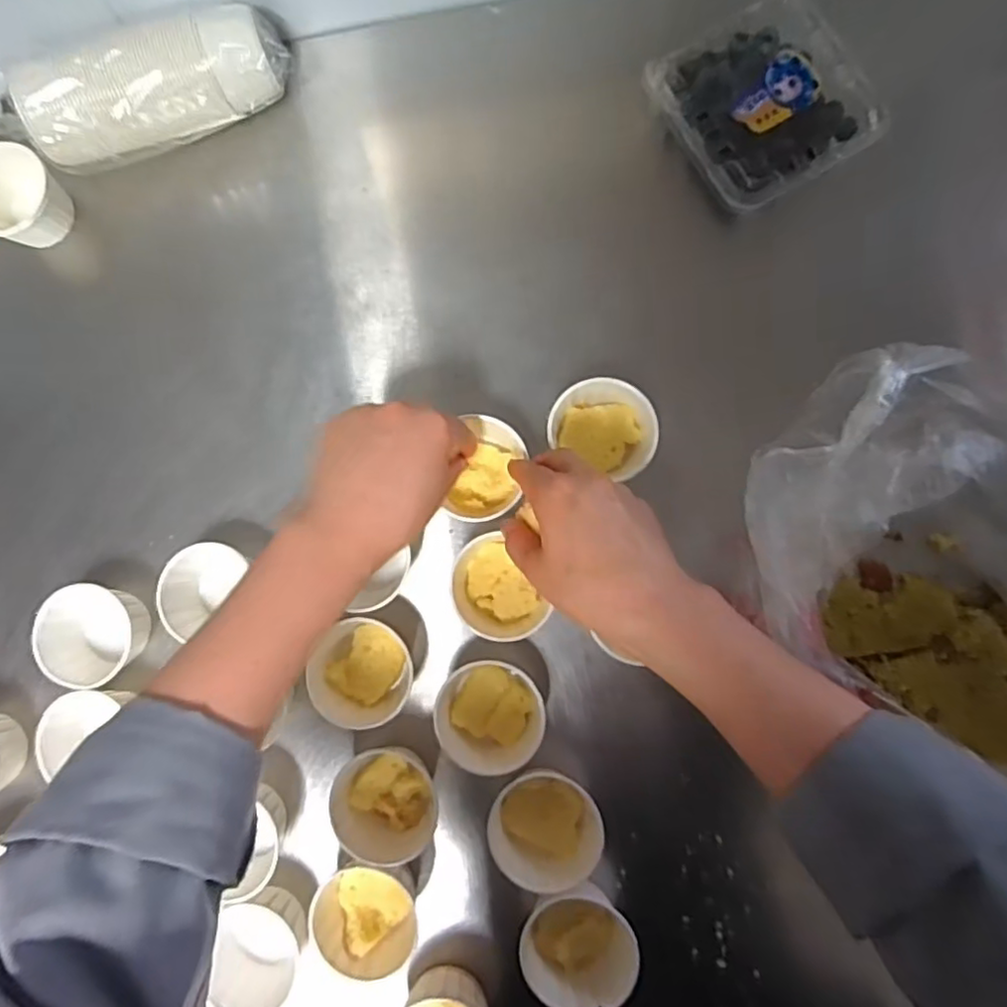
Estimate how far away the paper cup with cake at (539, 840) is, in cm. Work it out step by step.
Edges: (543, 769), (543, 895)
Real span ~ 7.8 cm
Span in pixels = 895 - 769 = 126 px
Focal length ~ 630 px
Distance from the camera = focal length * real span / span in pixels = 630 * 7.8 / 126 = 39.0 cm
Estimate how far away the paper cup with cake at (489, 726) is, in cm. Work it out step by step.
Edges: (489, 660), (489, 777)
Real span ~ 7.4 cm
Span in pixels = 777 - 660 = 117 px
Distance from the camera = focal length * real span / span in pixels = 630 * 7.4 / 117 = 39.8 cm
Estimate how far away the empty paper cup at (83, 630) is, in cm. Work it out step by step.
Edges: (30, 636), (149, 636)
Real span ~ 8.1 cm
Span in pixels = 149 - 30 = 119 px
Distance from the camera = focal length * real span / span in pixels = 630 * 8.1 / 119 = 42.9 cm
